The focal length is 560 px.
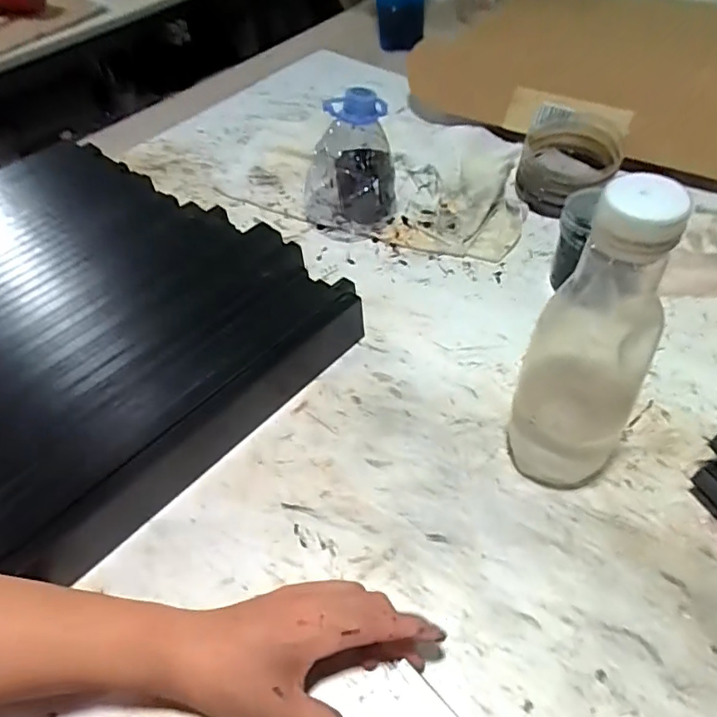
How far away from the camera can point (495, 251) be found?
1.920 feet

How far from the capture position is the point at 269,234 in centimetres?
56.7

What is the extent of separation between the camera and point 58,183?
69.5 centimetres

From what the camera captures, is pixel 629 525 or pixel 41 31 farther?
pixel 41 31

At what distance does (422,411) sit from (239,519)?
169mm

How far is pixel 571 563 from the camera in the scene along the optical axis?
37.8 centimetres

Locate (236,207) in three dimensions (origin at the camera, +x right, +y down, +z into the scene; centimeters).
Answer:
(-15.1, -18.8, 69.3)

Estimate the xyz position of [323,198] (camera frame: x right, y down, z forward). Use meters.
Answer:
(-0.040, -0.187, 0.653)

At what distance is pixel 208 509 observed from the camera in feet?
1.399

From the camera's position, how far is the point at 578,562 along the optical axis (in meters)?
0.378

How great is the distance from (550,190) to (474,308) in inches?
7.27

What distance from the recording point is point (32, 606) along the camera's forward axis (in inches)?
11.77

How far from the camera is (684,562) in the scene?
37.2cm

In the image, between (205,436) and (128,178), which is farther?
(128,178)

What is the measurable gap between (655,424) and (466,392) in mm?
149

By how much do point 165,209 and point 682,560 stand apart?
1.907 feet

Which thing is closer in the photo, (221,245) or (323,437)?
(323,437)

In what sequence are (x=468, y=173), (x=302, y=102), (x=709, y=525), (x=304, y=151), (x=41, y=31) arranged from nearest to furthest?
(x=709, y=525) < (x=468, y=173) < (x=304, y=151) < (x=302, y=102) < (x=41, y=31)

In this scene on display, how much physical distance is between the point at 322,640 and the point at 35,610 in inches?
6.04

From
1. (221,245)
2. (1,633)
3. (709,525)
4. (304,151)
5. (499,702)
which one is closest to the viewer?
(1,633)

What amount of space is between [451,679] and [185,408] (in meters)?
0.260

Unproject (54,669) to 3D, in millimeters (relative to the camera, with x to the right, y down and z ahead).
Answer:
(-159, 163, 293)

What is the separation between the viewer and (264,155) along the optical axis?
0.803 m
